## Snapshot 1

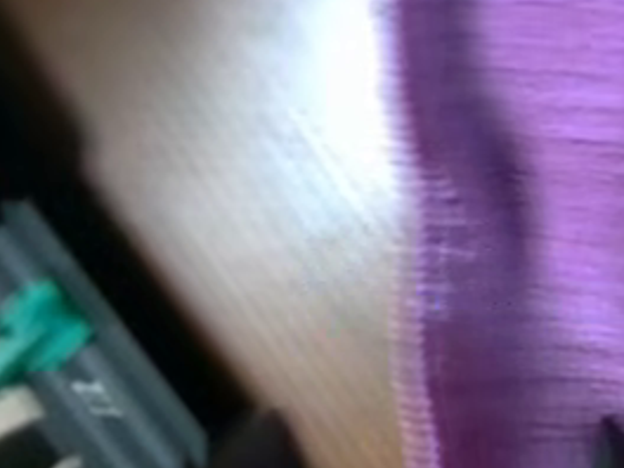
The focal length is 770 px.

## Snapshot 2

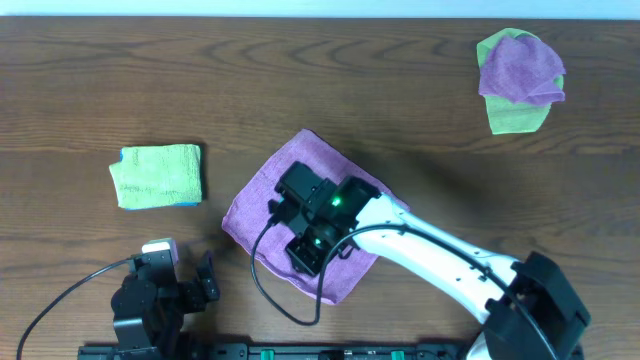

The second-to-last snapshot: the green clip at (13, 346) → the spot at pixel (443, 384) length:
13 cm
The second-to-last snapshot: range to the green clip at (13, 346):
25 cm
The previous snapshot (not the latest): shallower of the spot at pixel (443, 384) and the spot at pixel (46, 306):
the spot at pixel (443, 384)
